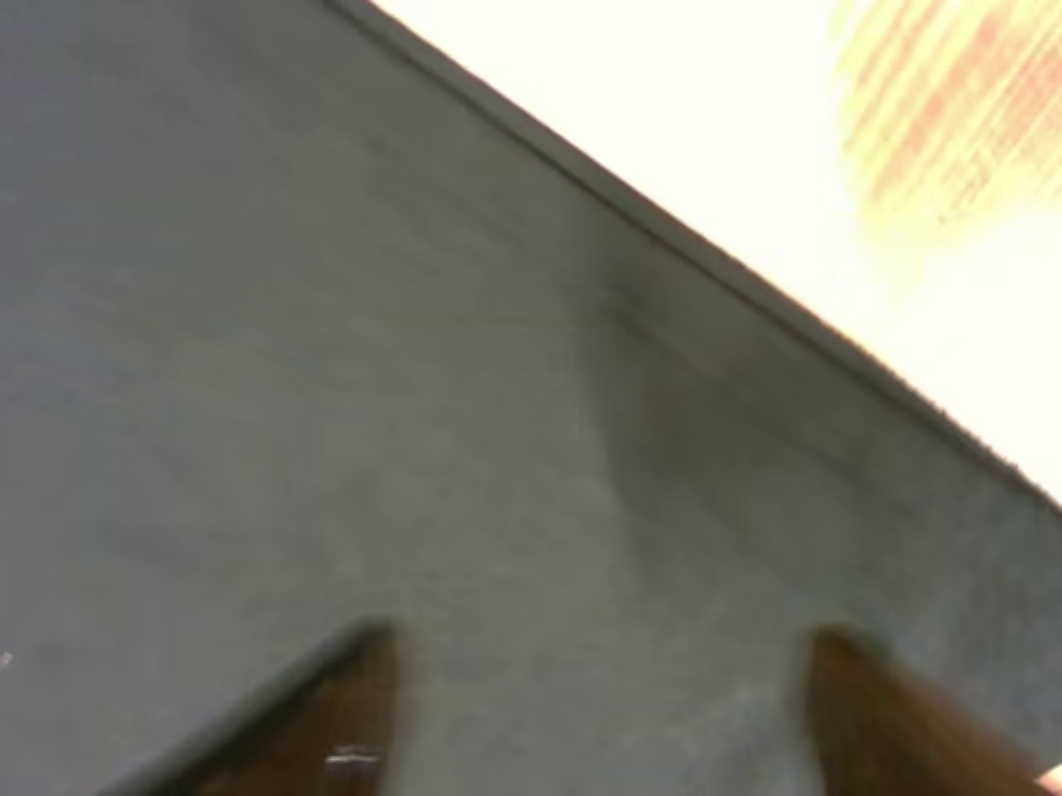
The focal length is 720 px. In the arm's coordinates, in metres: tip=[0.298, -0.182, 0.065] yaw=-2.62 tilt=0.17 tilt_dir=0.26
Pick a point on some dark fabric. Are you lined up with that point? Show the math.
Dark fabric: at (337, 374)
Spot straight below the gripper: (652, 434)
Error right in the image ~ -0.075 m
Error up in the image ~ 0.008 m
Image right, in the arm's axes = (cos(yaw), sin(yaw)) = (cos(-2.62), sin(-2.62)) = (-0.867, -0.498)
Image up, in the arm's axes = (-sin(yaw), cos(yaw)) = (0.498, -0.867)
Move = error right * image right + error up * image up = -0.075 * (-0.867, -0.498) + 0.008 * (0.498, -0.867) = (0.069, 0.030) m
Goal = tip + move = (0.298, -0.182) + (0.069, 0.030) = (0.367, -0.152) m
Distance to move = sqrt(0.069**2 + 0.030**2) = 0.075 m
Lined up (within 0.02 m)? 0.075 >= 0.02, so no
